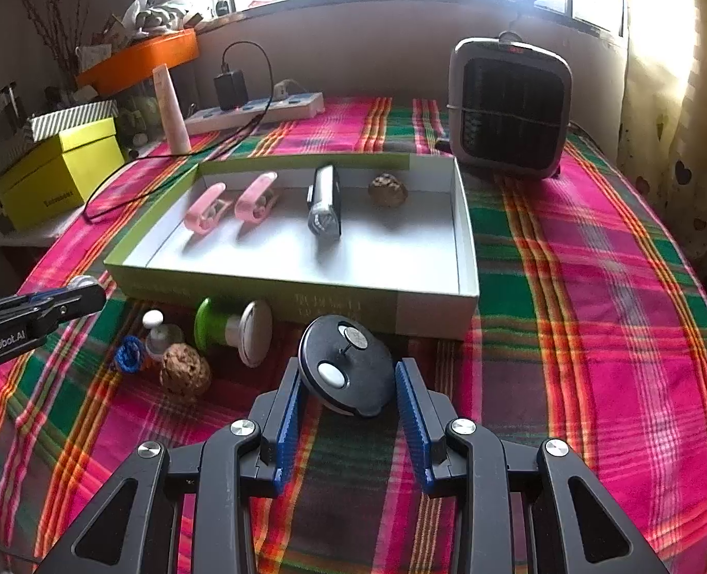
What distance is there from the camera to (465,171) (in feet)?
0.92

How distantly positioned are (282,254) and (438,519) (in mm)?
186

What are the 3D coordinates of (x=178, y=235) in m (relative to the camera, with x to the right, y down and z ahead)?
(-0.153, -0.045, 0.245)

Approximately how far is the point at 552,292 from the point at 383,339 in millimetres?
116

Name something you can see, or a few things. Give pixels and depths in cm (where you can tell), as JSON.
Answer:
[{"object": "grey heater", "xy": [511, 106], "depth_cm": 22.2}, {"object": "small white bottle", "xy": [158, 335], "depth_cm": 15.4}, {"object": "walnut", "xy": [388, 190], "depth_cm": 22.8}, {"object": "green-and-white spool", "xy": [227, 328], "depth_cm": 15.0}, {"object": "black-and-silver cylinder", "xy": [325, 204], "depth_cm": 20.8}, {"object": "blue cord", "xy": [129, 354]}]

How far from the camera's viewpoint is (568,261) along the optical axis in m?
0.19

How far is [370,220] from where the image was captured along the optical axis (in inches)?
9.22

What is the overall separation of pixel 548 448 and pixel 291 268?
0.585ft

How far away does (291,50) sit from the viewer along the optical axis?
504 mm

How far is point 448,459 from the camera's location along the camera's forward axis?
71mm

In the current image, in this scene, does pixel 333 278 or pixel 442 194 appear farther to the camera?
pixel 442 194

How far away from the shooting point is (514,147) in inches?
9.74

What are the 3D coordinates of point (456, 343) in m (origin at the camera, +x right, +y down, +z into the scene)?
(0.055, 0.030, 0.161)

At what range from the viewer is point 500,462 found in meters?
0.06

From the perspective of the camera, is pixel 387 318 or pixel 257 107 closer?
pixel 387 318

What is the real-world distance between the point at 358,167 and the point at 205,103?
1.972ft

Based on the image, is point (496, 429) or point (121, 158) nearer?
point (496, 429)

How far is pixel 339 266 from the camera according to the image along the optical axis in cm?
20.4
